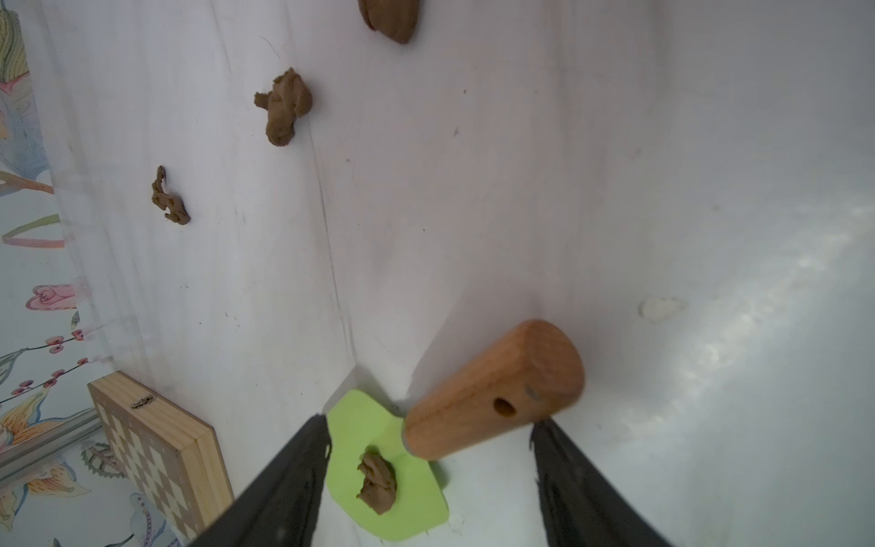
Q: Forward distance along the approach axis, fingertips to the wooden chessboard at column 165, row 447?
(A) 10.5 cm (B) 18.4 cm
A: A
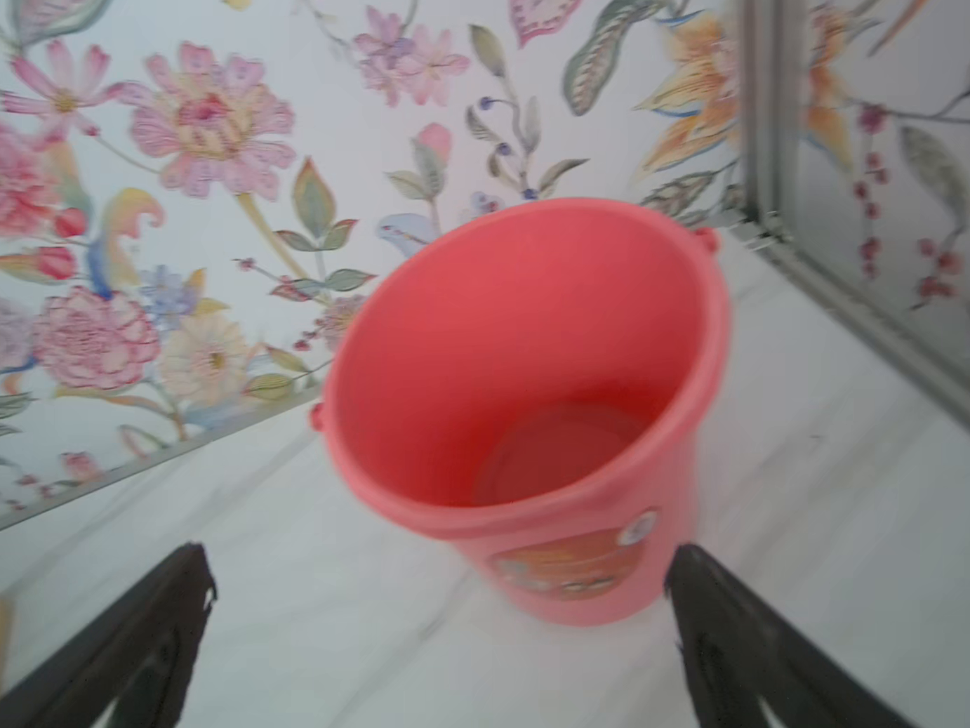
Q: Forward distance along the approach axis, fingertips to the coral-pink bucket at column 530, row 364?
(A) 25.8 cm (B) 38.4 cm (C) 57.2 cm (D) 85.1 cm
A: A
